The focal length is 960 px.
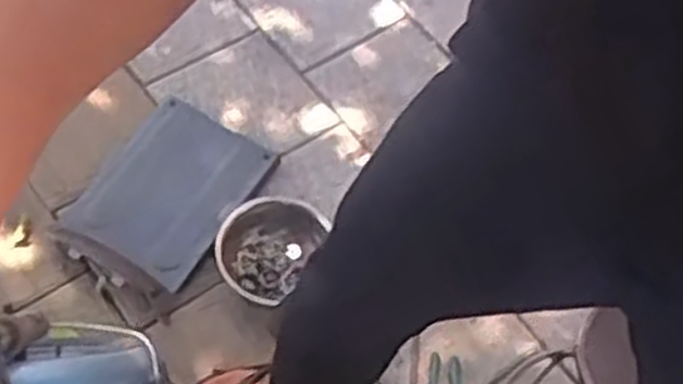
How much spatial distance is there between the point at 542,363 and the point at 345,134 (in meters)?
0.50

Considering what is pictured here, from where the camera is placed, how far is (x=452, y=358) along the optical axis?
141.7cm

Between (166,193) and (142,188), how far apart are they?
1.51 inches

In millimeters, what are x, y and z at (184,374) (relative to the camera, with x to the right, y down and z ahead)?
(-232, 269, 1398)

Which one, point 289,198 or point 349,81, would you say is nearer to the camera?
point 289,198

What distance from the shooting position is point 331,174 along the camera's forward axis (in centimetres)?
158.1

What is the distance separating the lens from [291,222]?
1.50 m

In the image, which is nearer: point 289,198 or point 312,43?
point 289,198

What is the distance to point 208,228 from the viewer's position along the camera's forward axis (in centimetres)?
147.4

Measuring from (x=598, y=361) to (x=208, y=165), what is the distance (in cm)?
69.9

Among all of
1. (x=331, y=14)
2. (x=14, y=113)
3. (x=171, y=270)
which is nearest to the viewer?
(x=14, y=113)

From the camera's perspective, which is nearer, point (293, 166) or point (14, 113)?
point (14, 113)

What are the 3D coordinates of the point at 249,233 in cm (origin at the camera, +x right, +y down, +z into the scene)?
(-14.3, 6.4, 148.3)

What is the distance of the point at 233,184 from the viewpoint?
1.53m

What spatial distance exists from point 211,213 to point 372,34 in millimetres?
471

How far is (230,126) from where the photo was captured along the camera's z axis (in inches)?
62.63

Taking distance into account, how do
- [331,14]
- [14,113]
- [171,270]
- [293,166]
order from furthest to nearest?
[331,14] > [293,166] > [171,270] > [14,113]

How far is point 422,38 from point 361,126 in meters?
0.22

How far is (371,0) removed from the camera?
70.04 inches

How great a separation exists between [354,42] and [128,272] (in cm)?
61.7

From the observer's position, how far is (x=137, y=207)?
4.755ft

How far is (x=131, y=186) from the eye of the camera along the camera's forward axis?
1.46 m

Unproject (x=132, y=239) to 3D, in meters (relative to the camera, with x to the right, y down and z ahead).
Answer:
(-0.313, 0.071, 1.421)
